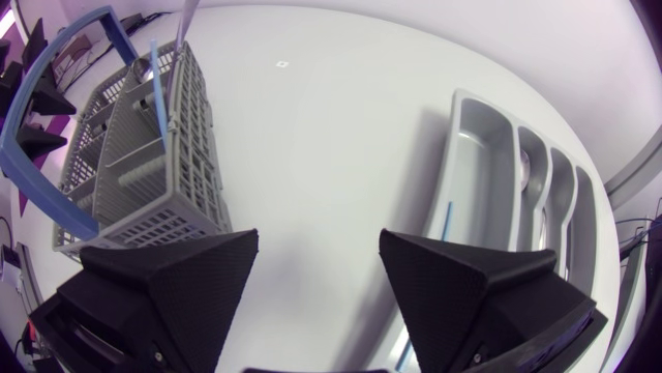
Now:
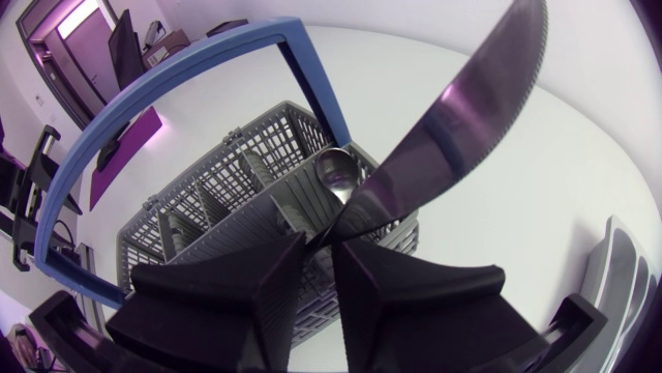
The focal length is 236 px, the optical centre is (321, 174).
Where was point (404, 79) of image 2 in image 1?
[257, 34]
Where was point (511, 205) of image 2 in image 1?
[340, 101]
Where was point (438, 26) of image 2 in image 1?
out of view
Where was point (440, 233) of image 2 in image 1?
[269, 129]
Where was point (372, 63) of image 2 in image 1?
[234, 28]
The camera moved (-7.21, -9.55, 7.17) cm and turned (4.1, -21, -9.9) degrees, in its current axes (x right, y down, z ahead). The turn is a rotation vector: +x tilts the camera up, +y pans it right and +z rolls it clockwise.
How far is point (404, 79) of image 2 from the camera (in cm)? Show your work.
Match in image 1: (257, 34)
Lens distortion: too large to triangulate
Depth ≈ 37.2 cm
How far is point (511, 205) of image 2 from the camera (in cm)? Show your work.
Match in image 1: (340, 101)
Lens distortion: too large to triangulate
Depth ≈ 20.3 cm
